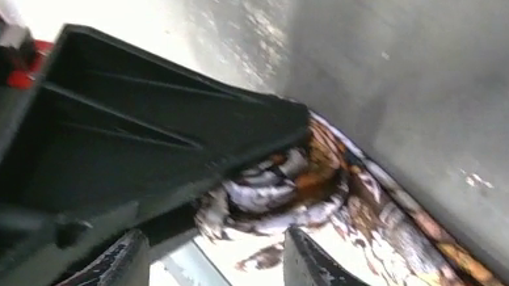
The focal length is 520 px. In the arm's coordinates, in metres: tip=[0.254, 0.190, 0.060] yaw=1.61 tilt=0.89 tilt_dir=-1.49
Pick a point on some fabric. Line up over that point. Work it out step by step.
Fabric: at (324, 188)
Where the gripper would land: (334, 157)
Error right in the picture ≈ 0.007 m
Error up in the picture ≈ 0.002 m
Picture right, in the arm's axes = (cos(yaw), sin(yaw)) = (cos(1.61), sin(1.61)) = (-0.039, 0.999)
Picture up, in the arm's axes = (-sin(yaw), cos(yaw)) = (-0.999, -0.039)
Move = error right * picture right + error up * picture up = 0.007 * (-0.039, 0.999) + 0.002 * (-0.999, -0.039) = (-0.002, 0.007) m
New position = tip + move = (0.254, 0.190) + (-0.002, 0.007) = (0.252, 0.197) m
Distance to move = sqrt((-0.002)^2 + 0.007^2) = 0.007 m
Lined up already (within 0.02 m)? 0.007 < 0.02, so yes
